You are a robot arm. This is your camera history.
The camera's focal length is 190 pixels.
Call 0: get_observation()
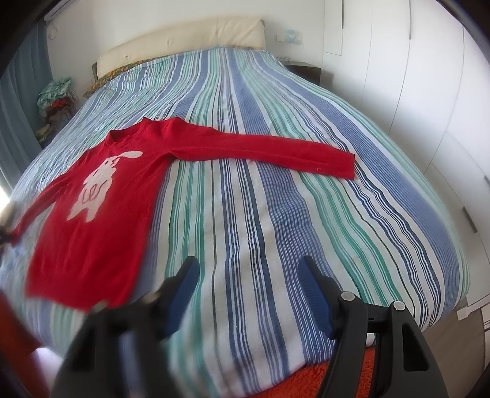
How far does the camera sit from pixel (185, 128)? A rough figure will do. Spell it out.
Four hundred eight millimetres.

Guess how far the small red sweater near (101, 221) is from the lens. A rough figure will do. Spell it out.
Two hundred forty-seven millimetres.

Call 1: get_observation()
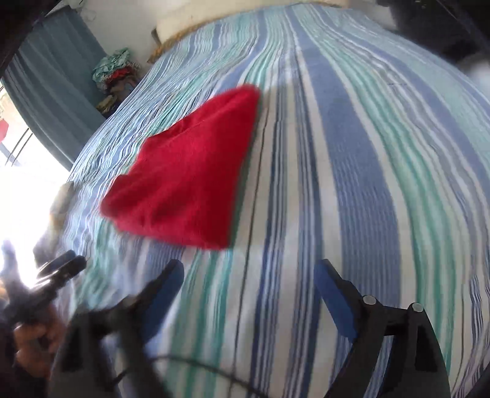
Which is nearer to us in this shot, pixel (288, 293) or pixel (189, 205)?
Pixel (288, 293).

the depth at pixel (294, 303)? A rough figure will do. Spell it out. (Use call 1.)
One hundred twenty-five millimetres.

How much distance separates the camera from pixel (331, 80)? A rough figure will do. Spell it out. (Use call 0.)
One thousand four hundred thirty-six millimetres.

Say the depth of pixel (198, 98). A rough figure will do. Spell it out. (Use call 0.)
Five hundred ninety-six millimetres.

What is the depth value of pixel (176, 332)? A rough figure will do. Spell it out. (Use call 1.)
One hundred thirty-four millimetres.

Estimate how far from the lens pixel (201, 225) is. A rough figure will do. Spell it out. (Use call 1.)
One hundred sixty-six millimetres.

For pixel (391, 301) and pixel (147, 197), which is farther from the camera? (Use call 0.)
Pixel (147, 197).

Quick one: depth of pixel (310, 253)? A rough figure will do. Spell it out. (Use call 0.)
Two hundred seven millimetres.

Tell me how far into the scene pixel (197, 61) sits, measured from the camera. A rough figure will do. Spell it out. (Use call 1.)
Eight hundred four millimetres.

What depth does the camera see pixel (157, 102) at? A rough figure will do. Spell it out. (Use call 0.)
Seven hundred three millimetres.

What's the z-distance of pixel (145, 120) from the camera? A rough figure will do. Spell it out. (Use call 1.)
Four hundred forty-eight millimetres.

